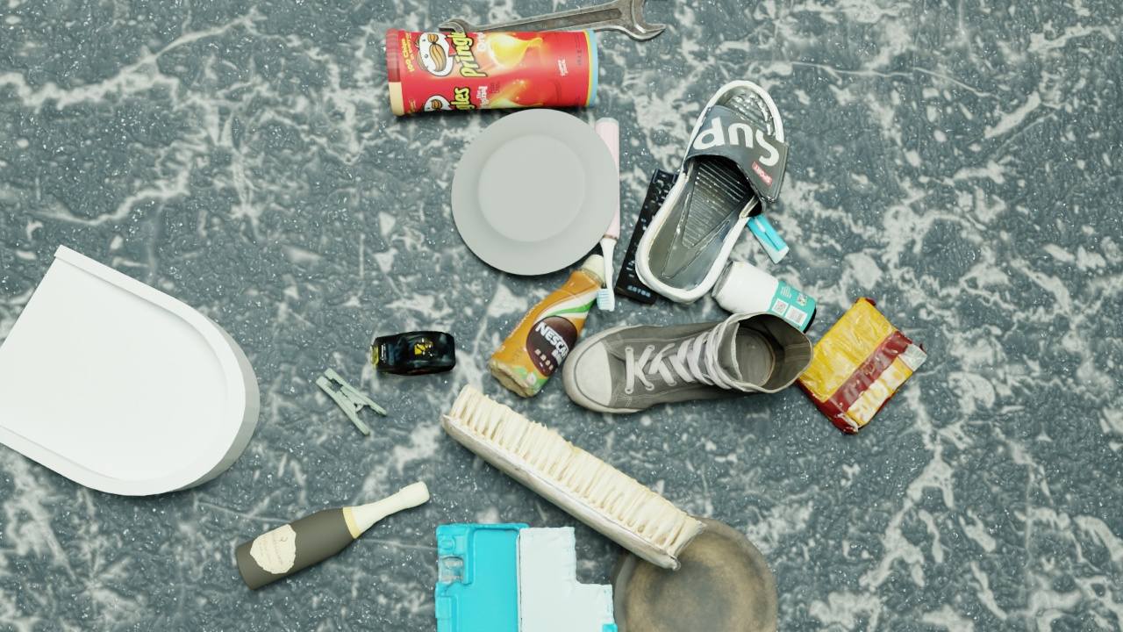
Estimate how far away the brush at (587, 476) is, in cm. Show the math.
Opposite edges: (451, 405), (684, 546)
True size parallel to the image plane ≈ 25.6 cm
Size in pixels = √((684 - 451)² + (546 - 405)²) = 272 px
Focal length ≈ 810 px
Distance = focal length × true size / size in pixels = 810 × 25.6 / 272 = 76.2 cm
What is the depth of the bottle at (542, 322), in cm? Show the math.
Opposite edges: (602, 257), (502, 384)
True size parallel to the image plane ≈ 16.8 cm
Size in pixels = √((602 - 502)² + (384 - 257)²) = 162 px
Distance = focal length × true size / size in pixels = 810 × 16.8 / 162 = 84.0 cm
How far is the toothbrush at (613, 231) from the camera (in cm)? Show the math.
Opposite edges: (607, 117), (609, 311)
True size parallel to the image plane ≈ 20.4 cm
Size in pixels = √((609 - 607)² + (311 - 117)²) = 194 px
Distance = focal length × true size / size in pixels = 810 × 20.4 / 194 = 85.2 cm
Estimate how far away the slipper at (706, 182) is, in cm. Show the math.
Opposite edges: (767, 92), (668, 299)
True size parallel to the image plane ≈ 24.2 cm
Size in pixels = √((767 - 668)² + (299 - 92)²) = 229 px
Distance = focal length × true size / size in pixels = 810 × 24.2 / 229 = 85.6 cm
